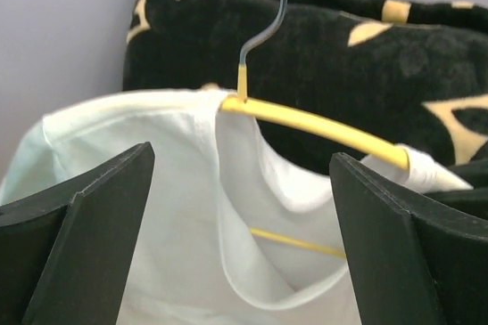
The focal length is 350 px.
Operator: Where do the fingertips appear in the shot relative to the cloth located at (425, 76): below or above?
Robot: In the shot, the fingertips are below the cloth located at (425, 76).
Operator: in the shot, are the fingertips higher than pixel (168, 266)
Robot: Yes.
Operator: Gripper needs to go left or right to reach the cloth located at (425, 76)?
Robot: Pretty sure it's right.
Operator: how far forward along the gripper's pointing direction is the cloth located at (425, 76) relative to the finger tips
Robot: 7.3 in or so.
